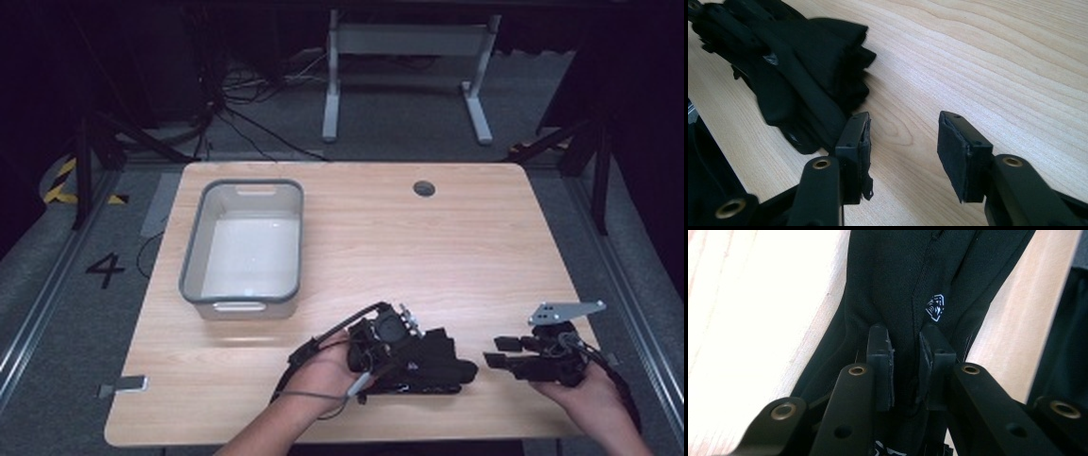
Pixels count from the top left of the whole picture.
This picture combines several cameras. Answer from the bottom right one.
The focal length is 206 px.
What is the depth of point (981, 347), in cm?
14.8
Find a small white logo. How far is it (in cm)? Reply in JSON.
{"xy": [934, 308], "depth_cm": 10.2}
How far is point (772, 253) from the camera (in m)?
0.14
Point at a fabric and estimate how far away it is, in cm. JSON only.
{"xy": [914, 276], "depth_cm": 9.2}
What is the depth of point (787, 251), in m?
0.14
